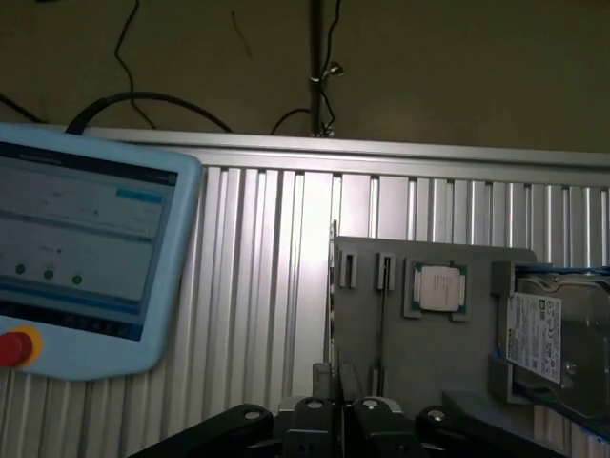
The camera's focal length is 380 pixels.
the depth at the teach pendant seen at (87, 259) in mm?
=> 357
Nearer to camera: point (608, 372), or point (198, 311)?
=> point (608, 372)
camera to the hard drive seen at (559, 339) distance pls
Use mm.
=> 276
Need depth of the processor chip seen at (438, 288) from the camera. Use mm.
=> 362
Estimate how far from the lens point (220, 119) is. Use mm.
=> 1231
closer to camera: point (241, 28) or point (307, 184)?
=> point (307, 184)
